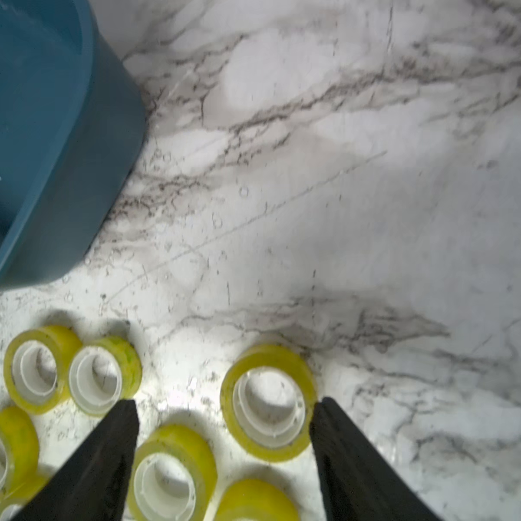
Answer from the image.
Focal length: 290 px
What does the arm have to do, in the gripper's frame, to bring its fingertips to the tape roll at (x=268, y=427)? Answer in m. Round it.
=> 0.02m right, 0.06m down and 0.04m forward.
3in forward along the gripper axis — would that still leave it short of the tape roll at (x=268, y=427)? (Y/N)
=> N
